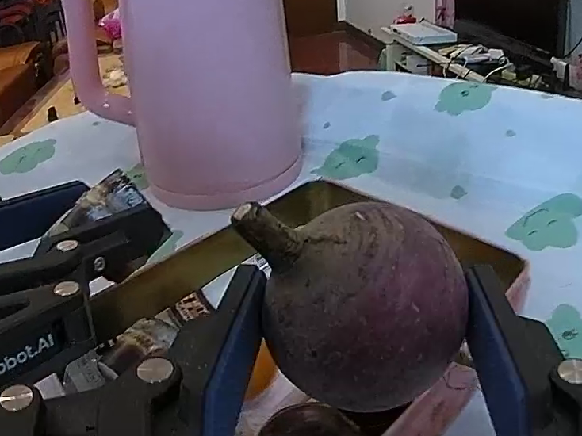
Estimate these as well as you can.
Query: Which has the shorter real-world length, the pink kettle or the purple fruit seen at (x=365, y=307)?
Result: the purple fruit
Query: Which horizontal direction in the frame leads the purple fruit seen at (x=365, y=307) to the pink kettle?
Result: left
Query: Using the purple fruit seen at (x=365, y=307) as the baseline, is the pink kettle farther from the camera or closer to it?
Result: farther
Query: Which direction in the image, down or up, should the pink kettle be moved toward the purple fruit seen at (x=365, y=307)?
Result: down
